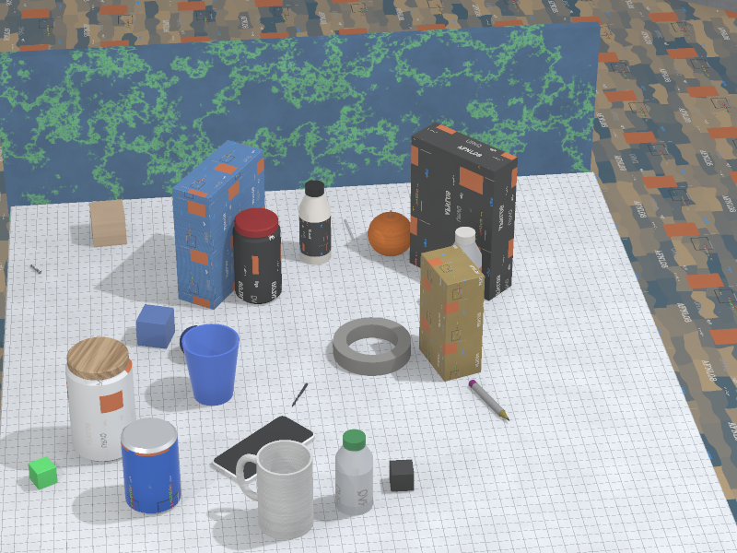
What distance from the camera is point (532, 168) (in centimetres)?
353.5

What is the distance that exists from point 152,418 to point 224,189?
0.462 metres

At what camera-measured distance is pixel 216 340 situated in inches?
116.00

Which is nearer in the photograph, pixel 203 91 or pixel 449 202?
pixel 449 202

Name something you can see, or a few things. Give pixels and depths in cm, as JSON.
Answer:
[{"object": "box", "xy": [463, 198], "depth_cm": 309.4}, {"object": "jar", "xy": [99, 396], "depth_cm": 276.0}]

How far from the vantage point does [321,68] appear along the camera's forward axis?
3382 millimetres

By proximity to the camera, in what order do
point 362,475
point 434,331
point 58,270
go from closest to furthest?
point 362,475, point 434,331, point 58,270

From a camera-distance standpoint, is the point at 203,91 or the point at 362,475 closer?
the point at 362,475

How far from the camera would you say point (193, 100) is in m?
3.387

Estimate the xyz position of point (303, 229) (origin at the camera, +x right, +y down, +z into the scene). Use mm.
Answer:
(-101, -72, 3208)

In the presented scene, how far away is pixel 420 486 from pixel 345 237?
24.74 inches

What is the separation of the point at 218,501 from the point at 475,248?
1.913ft

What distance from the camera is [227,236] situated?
3.106 metres

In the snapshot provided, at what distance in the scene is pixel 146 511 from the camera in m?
2.730

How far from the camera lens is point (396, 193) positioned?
341.5 cm

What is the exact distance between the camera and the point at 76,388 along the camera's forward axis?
2762 millimetres

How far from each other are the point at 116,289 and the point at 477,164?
0.592m

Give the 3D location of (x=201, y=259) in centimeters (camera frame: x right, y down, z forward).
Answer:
(-24.9, -2.5, 309.0)
